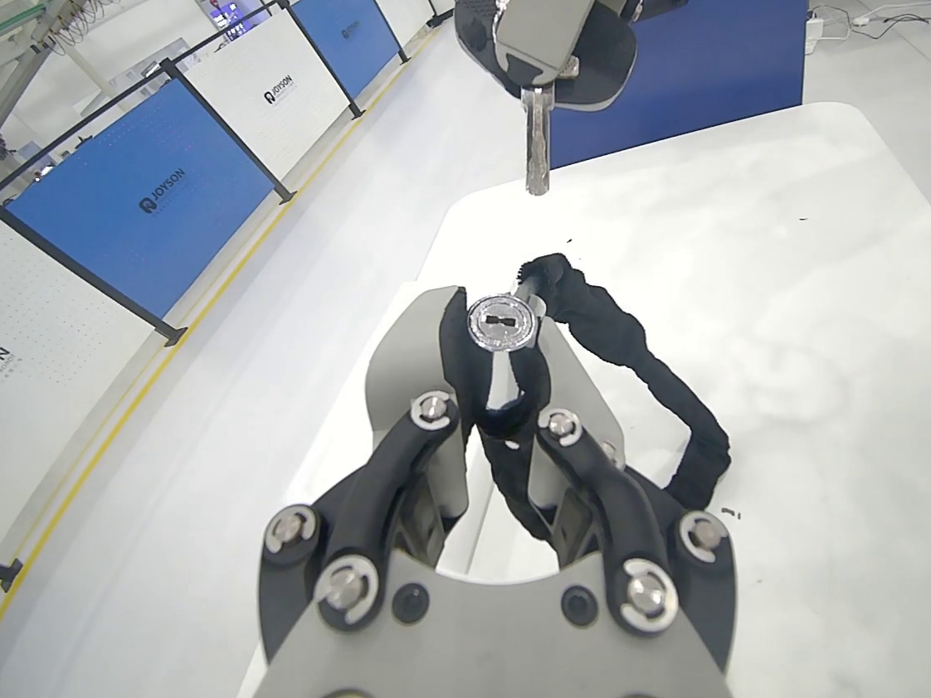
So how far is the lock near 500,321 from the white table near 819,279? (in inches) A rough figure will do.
About 15 inches.
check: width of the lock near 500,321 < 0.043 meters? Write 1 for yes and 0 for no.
1
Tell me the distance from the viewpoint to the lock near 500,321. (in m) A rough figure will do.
About 0.11 meters.
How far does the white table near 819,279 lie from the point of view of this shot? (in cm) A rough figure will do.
About 34 centimeters.
